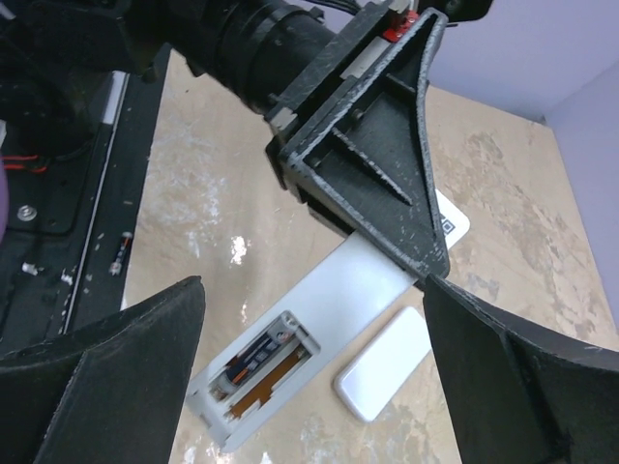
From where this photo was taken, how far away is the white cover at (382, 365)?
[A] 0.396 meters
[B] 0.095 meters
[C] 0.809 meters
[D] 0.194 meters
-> A
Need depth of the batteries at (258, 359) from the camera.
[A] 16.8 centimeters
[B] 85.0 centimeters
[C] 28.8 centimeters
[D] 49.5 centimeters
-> A
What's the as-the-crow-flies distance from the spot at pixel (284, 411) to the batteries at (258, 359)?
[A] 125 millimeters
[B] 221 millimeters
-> B
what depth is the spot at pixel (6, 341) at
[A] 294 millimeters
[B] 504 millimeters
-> A
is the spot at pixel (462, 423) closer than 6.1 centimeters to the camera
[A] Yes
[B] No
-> B
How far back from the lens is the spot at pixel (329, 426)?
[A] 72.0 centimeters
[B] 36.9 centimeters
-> B
